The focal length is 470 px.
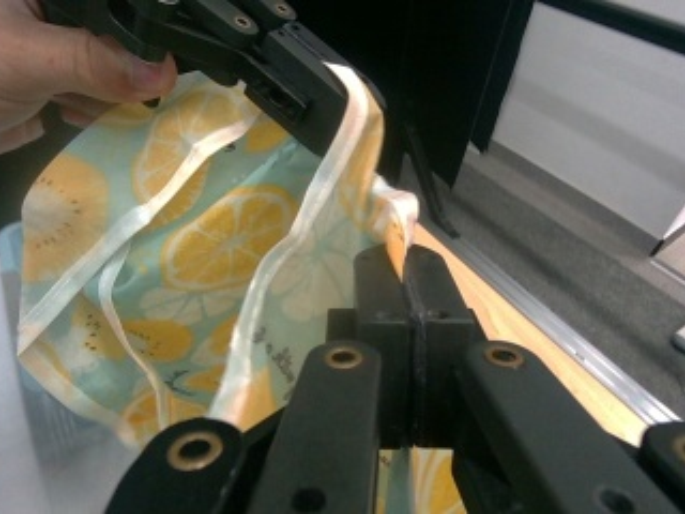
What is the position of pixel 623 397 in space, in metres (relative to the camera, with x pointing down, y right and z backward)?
(0.355, 0.713, -1.157)

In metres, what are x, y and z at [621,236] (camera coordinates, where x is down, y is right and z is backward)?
(-0.070, 0.962, -1.574)

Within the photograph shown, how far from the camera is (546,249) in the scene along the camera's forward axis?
1.541 meters

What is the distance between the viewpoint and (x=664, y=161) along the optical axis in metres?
1.389

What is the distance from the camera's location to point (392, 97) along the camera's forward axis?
4.963 feet

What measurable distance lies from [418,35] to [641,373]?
44.24 inches

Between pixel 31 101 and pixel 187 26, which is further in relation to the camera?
pixel 31 101

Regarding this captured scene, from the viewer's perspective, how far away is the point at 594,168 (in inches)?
62.13

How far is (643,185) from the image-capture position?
4.824ft

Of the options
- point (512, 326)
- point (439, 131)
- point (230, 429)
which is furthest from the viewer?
point (439, 131)

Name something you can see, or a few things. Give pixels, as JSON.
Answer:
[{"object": "cloth", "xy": [221, 247]}]

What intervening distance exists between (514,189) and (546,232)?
0.244m

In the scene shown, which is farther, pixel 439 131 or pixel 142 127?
pixel 439 131

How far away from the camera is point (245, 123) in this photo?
186 mm

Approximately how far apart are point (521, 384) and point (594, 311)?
1.486m

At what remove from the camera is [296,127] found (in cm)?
14.2

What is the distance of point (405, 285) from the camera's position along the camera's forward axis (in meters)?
0.094

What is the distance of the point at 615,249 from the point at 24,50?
1.744 meters
